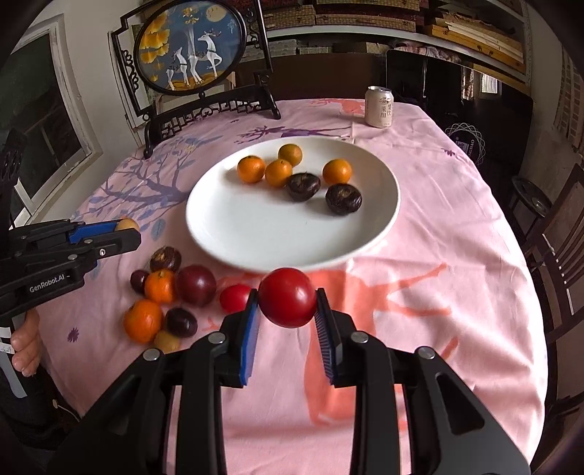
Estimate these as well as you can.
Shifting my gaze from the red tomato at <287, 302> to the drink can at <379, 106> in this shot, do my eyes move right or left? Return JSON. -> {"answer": "right"}
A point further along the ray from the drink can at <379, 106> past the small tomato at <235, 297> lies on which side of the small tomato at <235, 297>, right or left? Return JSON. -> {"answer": "left"}
